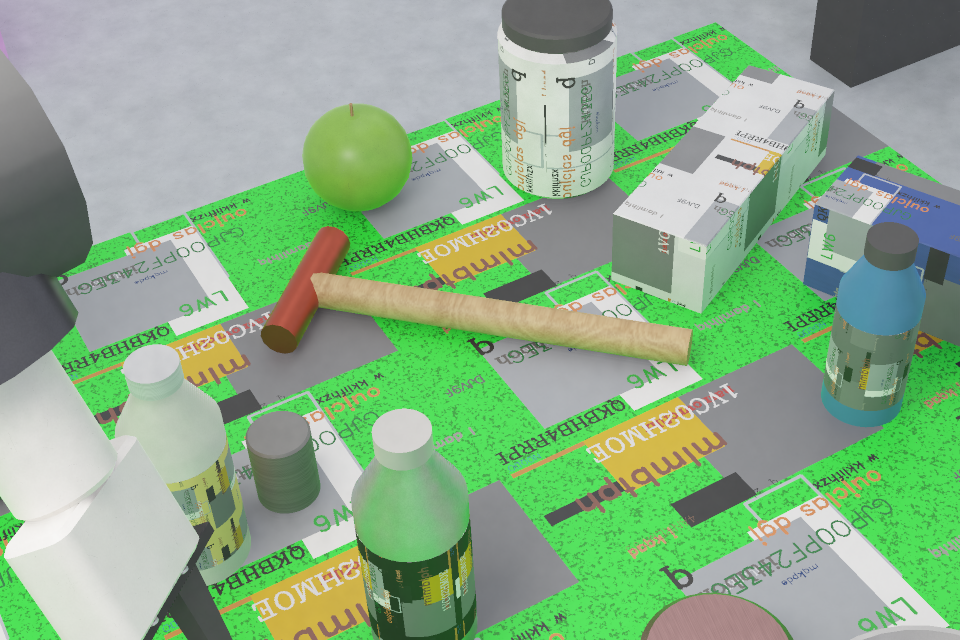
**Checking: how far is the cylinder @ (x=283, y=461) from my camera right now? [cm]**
In this image, the depth of the cylinder @ (x=283, y=461) is roughly 84.5 centimeters.

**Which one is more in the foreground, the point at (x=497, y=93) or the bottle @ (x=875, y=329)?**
Out of the point at (x=497, y=93) and the bottle @ (x=875, y=329), closest to the camera is the bottle @ (x=875, y=329).

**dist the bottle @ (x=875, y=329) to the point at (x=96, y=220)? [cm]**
A straight line from the bottle @ (x=875, y=329) to the point at (x=96, y=220) would be 178.1 centimeters long.

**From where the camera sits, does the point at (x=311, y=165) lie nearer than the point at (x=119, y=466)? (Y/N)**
N

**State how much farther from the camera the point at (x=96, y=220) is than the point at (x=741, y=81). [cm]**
The depth of the point at (x=96, y=220) exceeds that of the point at (x=741, y=81) by 129.2 centimeters.

